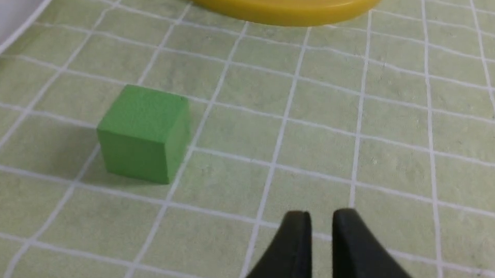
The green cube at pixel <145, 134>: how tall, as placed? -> ~3.4 cm
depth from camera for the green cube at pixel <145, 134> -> ~23.1 cm
